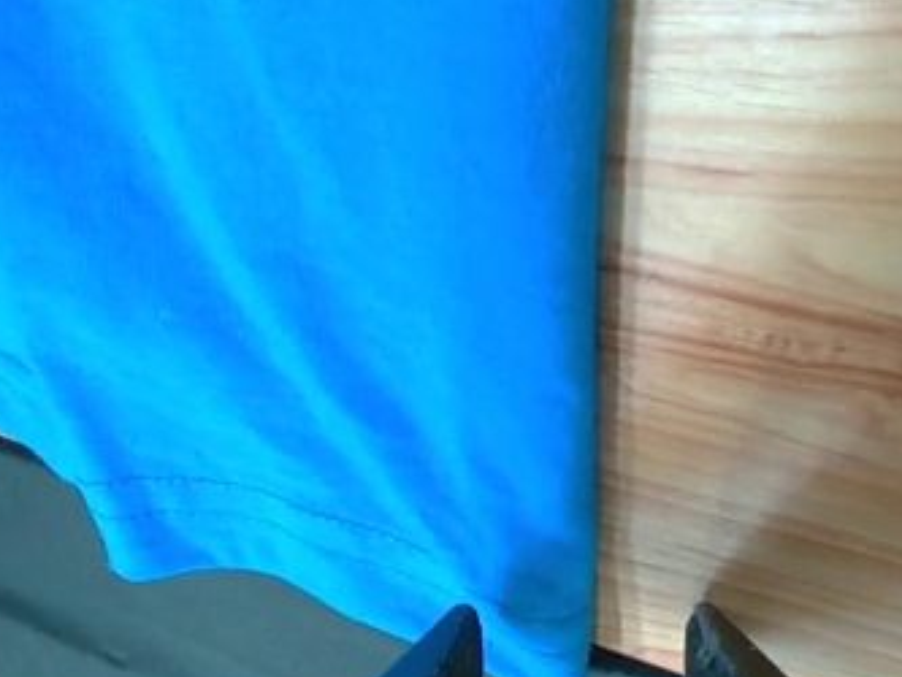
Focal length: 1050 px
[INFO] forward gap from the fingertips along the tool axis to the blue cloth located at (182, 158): 1.6 inches
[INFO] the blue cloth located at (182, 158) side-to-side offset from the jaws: Left by 2.1 inches
